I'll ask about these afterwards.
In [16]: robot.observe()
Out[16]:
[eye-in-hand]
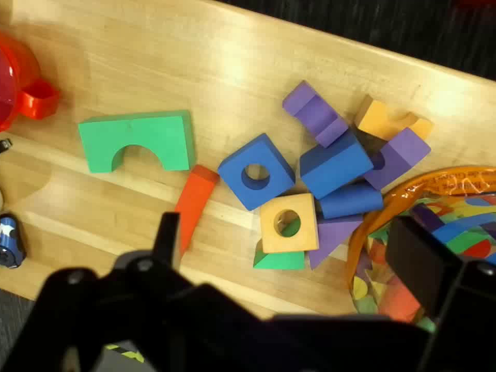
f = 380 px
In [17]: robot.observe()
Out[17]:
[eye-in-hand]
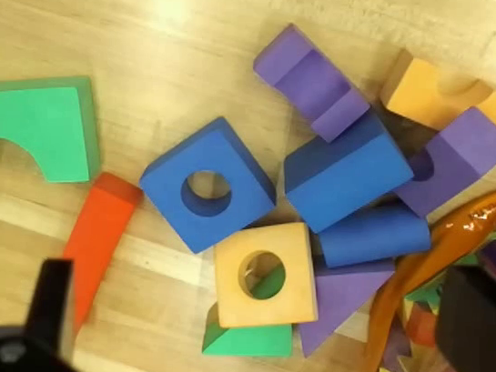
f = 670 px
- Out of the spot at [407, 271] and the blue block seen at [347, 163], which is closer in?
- I'd say the blue block seen at [347, 163].
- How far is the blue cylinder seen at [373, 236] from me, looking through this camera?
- 50.9 cm, roughly.
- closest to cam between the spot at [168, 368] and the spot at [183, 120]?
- The spot at [183, 120], by the look of it.
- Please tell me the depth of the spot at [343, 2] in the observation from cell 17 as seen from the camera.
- Its depth is about 48.7 cm.
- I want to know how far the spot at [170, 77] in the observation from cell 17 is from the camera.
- Around 50.9 cm.
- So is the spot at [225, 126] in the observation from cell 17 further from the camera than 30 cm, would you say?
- Yes.
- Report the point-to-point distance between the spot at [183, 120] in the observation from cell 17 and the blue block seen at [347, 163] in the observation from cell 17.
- Approximately 13.7 cm.
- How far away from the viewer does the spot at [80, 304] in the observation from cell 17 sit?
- It's 54.9 cm away.
